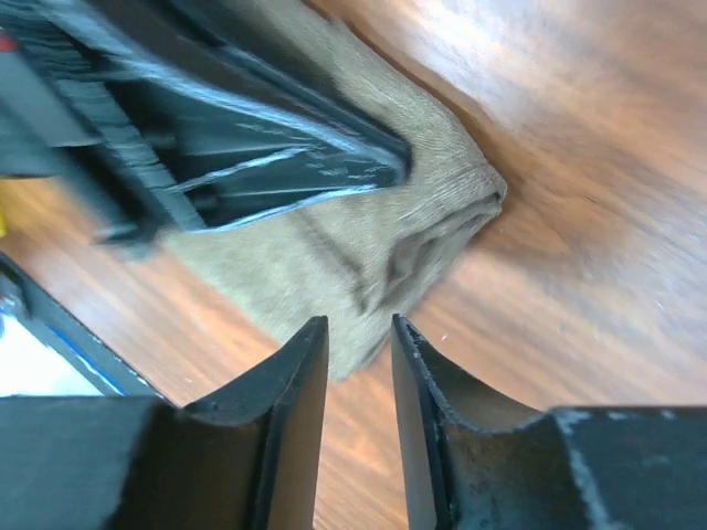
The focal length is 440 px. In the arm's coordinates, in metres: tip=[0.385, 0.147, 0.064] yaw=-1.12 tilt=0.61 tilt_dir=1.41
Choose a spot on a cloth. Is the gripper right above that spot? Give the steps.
Cloth: pixel (355, 260)
Going straight down, the gripper lands at: (413, 265)
Offset right in the image ≈ -0.028 m
Offset up in the image ≈ -0.005 m
Image right, in the arm's axes = (cos(yaw), sin(yaw)) = (cos(-1.12), sin(-1.12)) = (0.436, -0.900)
Image up, in the arm's axes = (-sin(yaw), cos(yaw)) = (0.900, 0.436)
Move = offset right * image right + offset up * image up = -0.028 * (0.436, -0.900) + (-0.005) * (0.900, 0.436) = (-0.017, 0.023) m
Target = tip + move = (0.385, 0.147) + (-0.017, 0.023) = (0.368, 0.170) m
Distance to move = sqrt((-0.017)^2 + 0.023^2) = 0.029 m
Lined up (within 0.02 m)? 0.029 >= 0.02, so no
